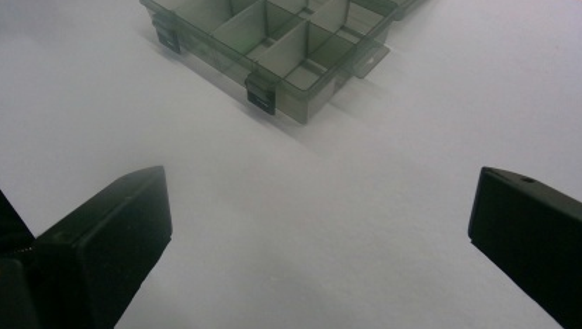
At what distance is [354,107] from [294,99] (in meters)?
0.062

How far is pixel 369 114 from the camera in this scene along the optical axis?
0.827ft

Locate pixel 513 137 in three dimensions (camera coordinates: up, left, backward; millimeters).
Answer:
(22, -176, -240)

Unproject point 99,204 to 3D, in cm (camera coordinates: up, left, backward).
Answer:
(-0.9, 4.3, -6.7)

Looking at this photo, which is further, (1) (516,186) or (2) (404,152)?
(2) (404,152)

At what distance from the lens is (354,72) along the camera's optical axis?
231 millimetres

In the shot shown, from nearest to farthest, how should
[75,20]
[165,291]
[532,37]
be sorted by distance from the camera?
[165,291]
[532,37]
[75,20]

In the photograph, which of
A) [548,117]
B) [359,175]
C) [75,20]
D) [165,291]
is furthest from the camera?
[75,20]

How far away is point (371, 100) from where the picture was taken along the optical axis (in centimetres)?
25.9

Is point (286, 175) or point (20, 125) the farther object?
point (20, 125)

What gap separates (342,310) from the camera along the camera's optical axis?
18.2cm

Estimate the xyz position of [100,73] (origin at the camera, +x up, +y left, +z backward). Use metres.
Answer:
(0.084, 0.177, -0.281)

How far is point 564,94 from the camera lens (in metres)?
0.260

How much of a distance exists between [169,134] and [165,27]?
3.85 inches

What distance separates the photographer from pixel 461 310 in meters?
0.182

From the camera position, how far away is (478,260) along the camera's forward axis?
0.640 ft

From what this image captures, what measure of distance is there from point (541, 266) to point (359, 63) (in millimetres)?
190

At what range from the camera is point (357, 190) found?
0.220 m

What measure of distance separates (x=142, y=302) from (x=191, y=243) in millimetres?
44

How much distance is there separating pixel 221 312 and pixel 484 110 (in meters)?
0.253

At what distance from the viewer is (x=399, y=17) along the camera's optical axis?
0.270m

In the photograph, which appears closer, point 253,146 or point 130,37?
point 253,146

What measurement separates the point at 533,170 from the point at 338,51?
0.567 ft
